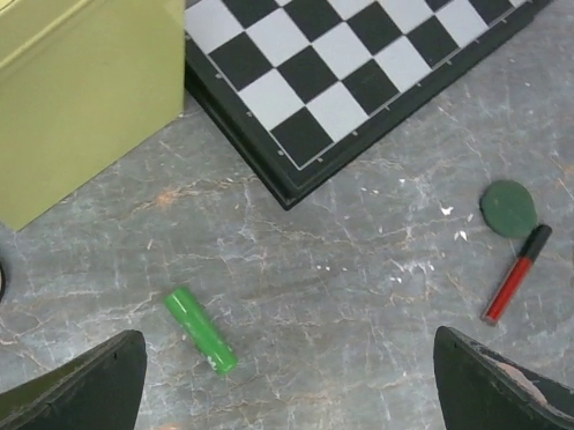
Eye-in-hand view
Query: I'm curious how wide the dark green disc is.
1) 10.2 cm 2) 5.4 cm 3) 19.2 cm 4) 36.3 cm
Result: 2
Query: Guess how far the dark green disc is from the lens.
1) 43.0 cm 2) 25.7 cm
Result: 1
